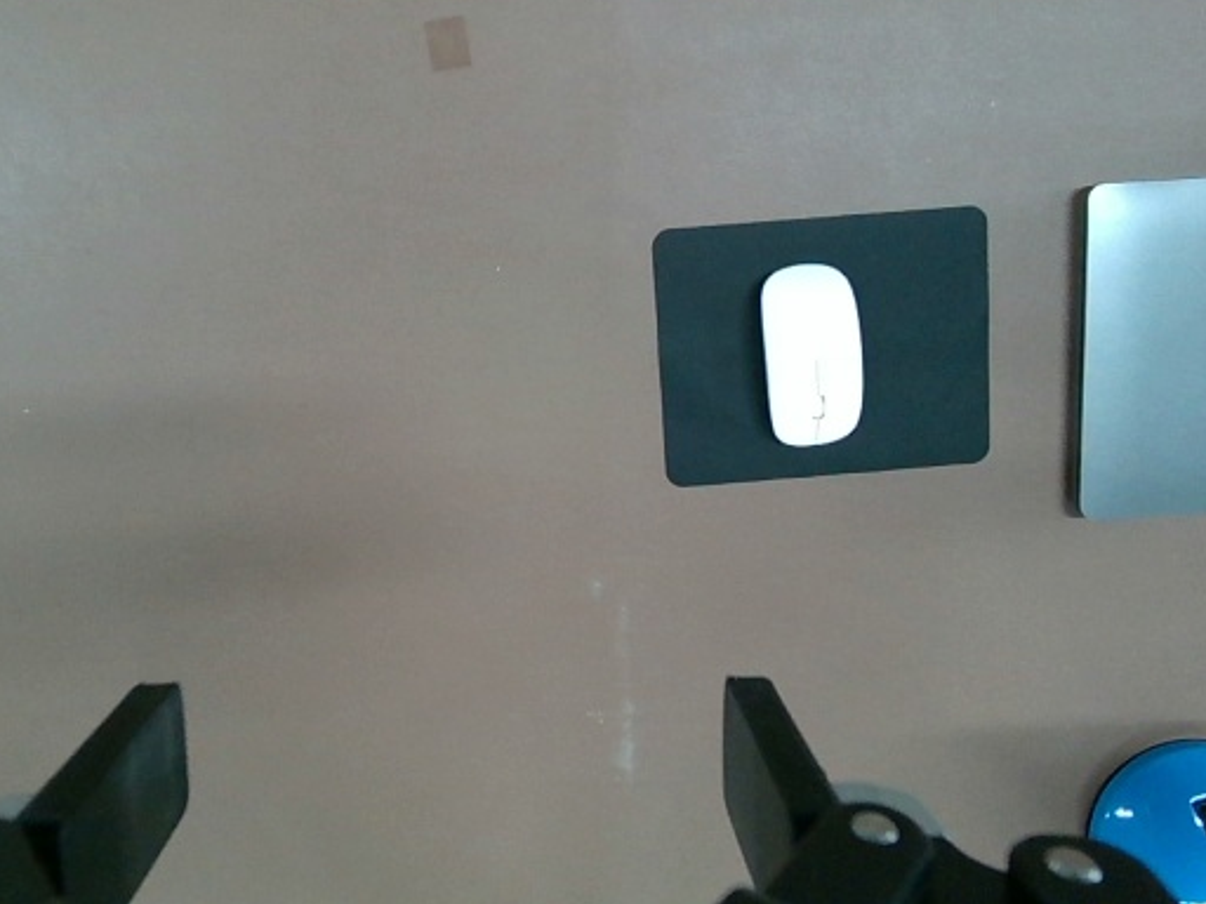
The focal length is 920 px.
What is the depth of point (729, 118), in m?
0.55
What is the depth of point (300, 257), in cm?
55.5
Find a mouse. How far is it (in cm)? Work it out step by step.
Position in the image: (809, 311)
Edges: (805, 263), (821, 444)
Apparent size = √((821 - 805)² + (444 - 263)²) = 182 px
Real size ≈ 11.1 cm
Distance = focal length · real size / apparent size = 920 · 11.1 / 182 = 56.1 cm
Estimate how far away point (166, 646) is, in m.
0.59
